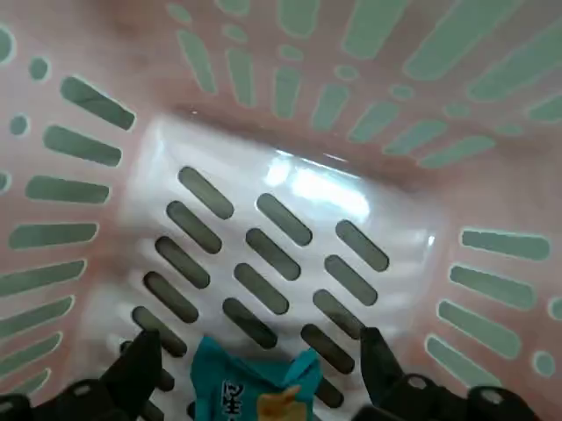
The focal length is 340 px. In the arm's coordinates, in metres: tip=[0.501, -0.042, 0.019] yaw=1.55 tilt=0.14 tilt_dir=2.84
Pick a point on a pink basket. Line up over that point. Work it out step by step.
Pink basket: pixel (290, 180)
Spot straight below the gripper: (264, 321)
Gap right in the image ≈ 0.014 m
Gap up in the image ≈ 0.070 m
Image right, in the arm's axes = (cos(yaw), sin(yaw)) = (cos(1.55), sin(1.55)) = (0.021, 1.000)
Image up, in the arm's axes = (-sin(yaw), cos(yaw)) = (-1.000, 0.021)
Move = gap right * image right + gap up * image up = 0.014 * (0.021, 1.000) + 0.070 * (-1.000, 0.021) = (-0.070, 0.015) m
Target = tip + move = (0.501, -0.042) + (-0.070, 0.015) = (0.431, -0.027) m
Distance to move = sqrt((-0.070)^2 + 0.015^2) = 0.072 m
Lined up to begin with (within 0.02 m)? 0.072 >= 0.02, so no
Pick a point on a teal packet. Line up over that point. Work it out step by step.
Teal packet: pixel (255, 381)
Spot straight below the gripper: (264, 321)
Gap right in the image ≈ -0.003 m
Gap up in the image ≈ -0.015 m
Image right, in the arm's axes = (cos(yaw), sin(yaw)) = (cos(1.55), sin(1.55)) = (0.021, 1.000)
Image up, in the arm's axes = (-sin(yaw), cos(yaw)) = (-1.000, 0.021)
Move = gap right * image right + gap up * image up = -0.003 * (0.021, 1.000) + (-0.015) * (-1.000, 0.021) = (0.015, -0.003) m
Target = tip + move = (0.501, -0.042) + (0.015, -0.003) = (0.516, -0.045) m
Distance to move = sqrt(0.015^2 + (-0.003)^2) = 0.015 m
Lined up to begin with (within 0.02 m)? 0.015 < 0.02, so yes
